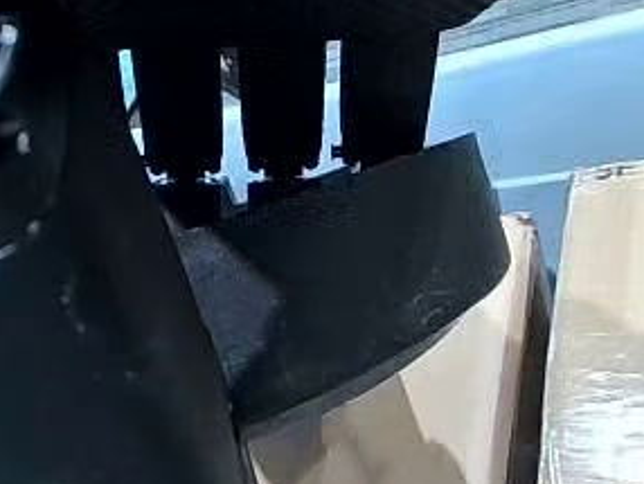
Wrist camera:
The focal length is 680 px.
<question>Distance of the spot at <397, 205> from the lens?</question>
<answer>3.3 inches</answer>
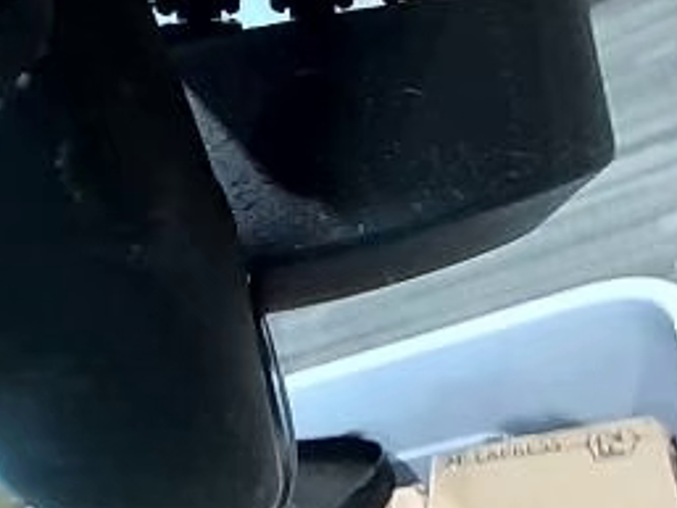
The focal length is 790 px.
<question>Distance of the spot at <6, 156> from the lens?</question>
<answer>2.0 inches</answer>
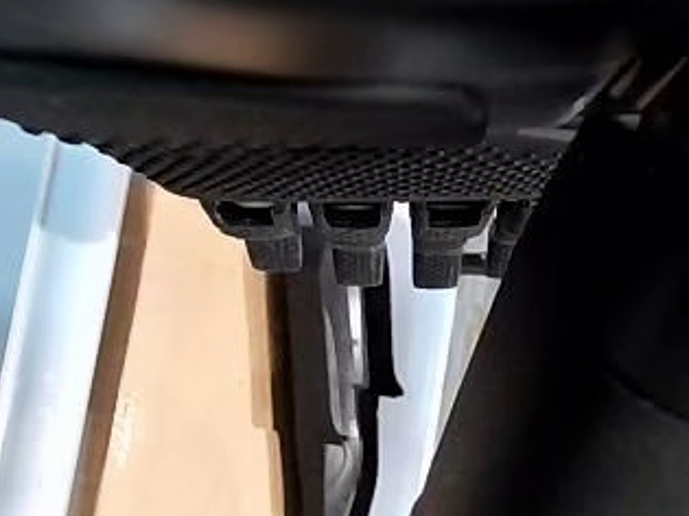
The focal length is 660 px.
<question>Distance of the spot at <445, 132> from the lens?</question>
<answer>2.5 inches</answer>
